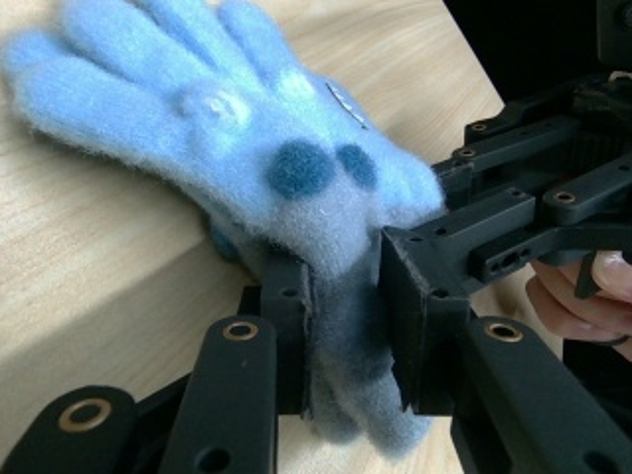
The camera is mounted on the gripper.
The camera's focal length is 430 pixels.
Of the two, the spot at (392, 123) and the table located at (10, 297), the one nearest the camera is the table located at (10, 297).
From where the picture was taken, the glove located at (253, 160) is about 8.4 centimeters away.
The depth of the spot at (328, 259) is 8.7 centimeters.
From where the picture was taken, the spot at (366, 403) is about 8.6 centimeters away.
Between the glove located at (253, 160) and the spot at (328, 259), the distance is 2.5 centimeters.
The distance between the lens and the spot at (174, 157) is 7.9 centimeters.
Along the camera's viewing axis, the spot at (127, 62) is 8.3 centimeters out.
